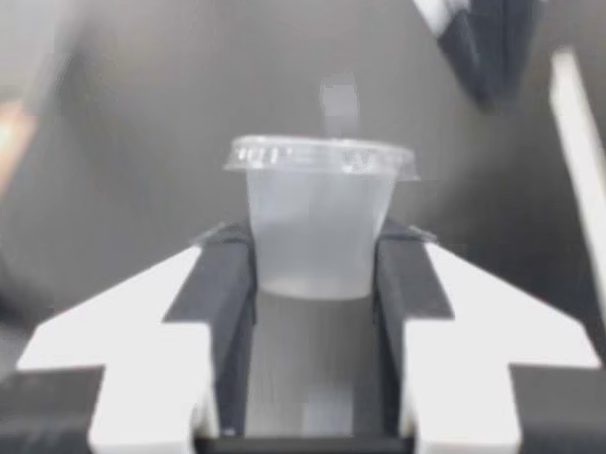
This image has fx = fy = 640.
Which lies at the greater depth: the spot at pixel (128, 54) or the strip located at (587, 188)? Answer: the spot at pixel (128, 54)
